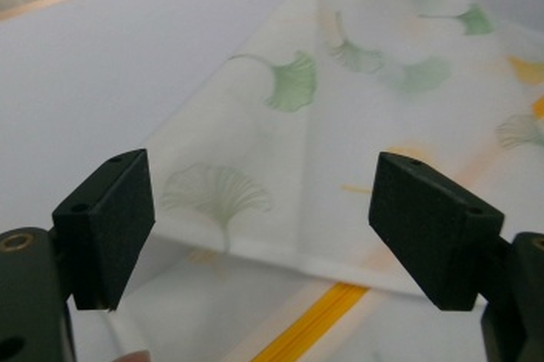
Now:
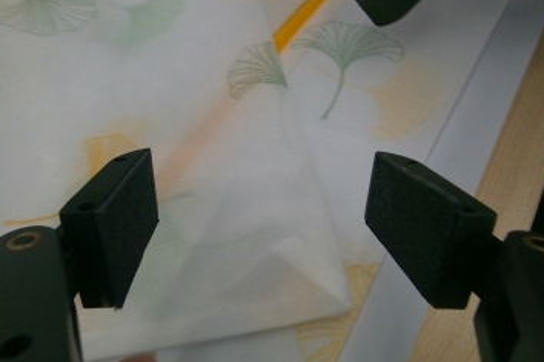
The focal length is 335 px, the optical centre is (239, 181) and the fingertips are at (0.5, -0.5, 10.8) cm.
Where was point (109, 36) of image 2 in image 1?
[392, 82]
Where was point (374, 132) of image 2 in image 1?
out of view
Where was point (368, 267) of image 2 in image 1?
out of view
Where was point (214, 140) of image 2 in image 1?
[490, 173]
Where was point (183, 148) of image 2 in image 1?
[466, 171]
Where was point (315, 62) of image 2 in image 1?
out of view
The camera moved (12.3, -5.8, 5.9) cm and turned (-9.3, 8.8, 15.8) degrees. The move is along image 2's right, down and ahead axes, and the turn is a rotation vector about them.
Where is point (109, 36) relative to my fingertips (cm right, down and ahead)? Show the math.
Same point in image 1: (392, 82)
Lens distortion: small
Without the rotation = (392, 82) rotated by (9.3, -8.8, -15.8) degrees = (302, -6)
Disparity in x = 302 - 109 = 193 px
Pixels from centre = 302 - 239 = 63 px
Depth = (focal length × move right - pixels from centre × move ahead) / disparity = (335 × 12.3 - 63 × 5.9) / 193 = (4120.5 - 371.7) / 193 = 3748.8 / 193 = 19.4 cm
Right of the camera = (x - centre x) × depth / focal length = (109 - 239) × 19.4 / 335 = -7.5 cm
Down from the camera = (y - centre y) × depth / focal length = (36 - 181) × 19.4 / 335 = -8.4 cm
Offset = (right, down, depth) - fingertips = (-7.5, -8.4, 19.4) - (0.5, -0.5, 10.8) = (-8.0, -7.9, 8.6) cm
If I closed now, would that point be between the fingertips? no
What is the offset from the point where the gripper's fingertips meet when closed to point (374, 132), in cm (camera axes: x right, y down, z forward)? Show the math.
Same point in image 1: out of view, so can't triangulate
Depth ≈ 16.2 cm
Right of the camera = (x - centre x) × depth / focal length = (374 - 239) × 16.2 / 335 = 6.5 cm
Down from the camera = (y - centre y) × depth / focal length = (132 - 181) × 16.2 / 335 = -2.4 cm
Offset = (right, down, depth) - fingertips = (6.5, -2.4, 16.2) - (0.5, -0.5, 10.8) = (6.0, -1.9, 5.4) cm
If I closed now, would that point be between the fingertips? no
